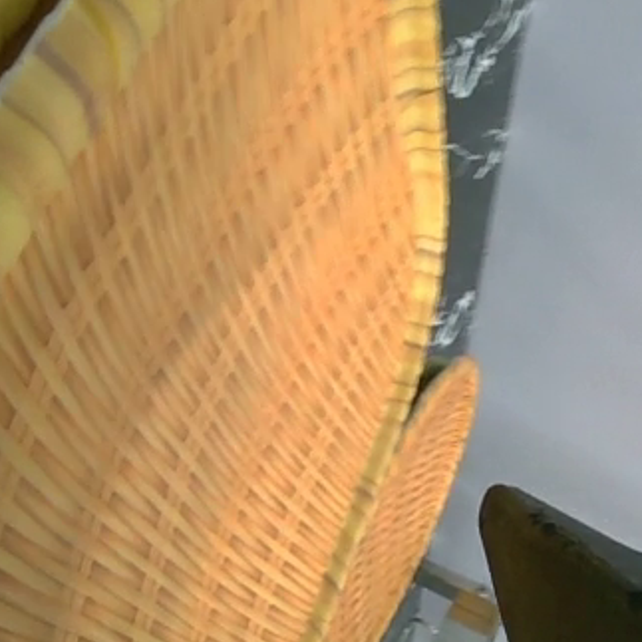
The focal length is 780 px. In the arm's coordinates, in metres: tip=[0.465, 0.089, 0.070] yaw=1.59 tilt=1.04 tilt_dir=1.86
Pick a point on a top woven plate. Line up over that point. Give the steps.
Top woven plate: pixel (169, 376)
Going straight down, the gripper lands at: (124, 444)
Gap right in the picture ≈ 0.016 m
Gap up in the picture ≈ 0.008 m
Picture right, in the arm's axes = (cos(yaw), sin(yaw)) = (cos(1.59), sin(1.59)) = (-0.019, 1.000)
Picture up, in the arm's axes = (-sin(yaw), cos(yaw)) = (-1.000, -0.019)
Move = gap right × picture right + gap up × picture up = 0.016 × (-0.019, 1.000) + 0.008 × (-1.000, -0.019) = (-0.008, 0.016) m
Goal = tip + move = (0.465, 0.089) + (-0.008, 0.016) = (0.457, 0.105) m
Distance to move = √((-0.008)² + 0.016²) = 0.018 m
Lined up before moving (within 0.02 m)? 0.018 < 0.02, so yes
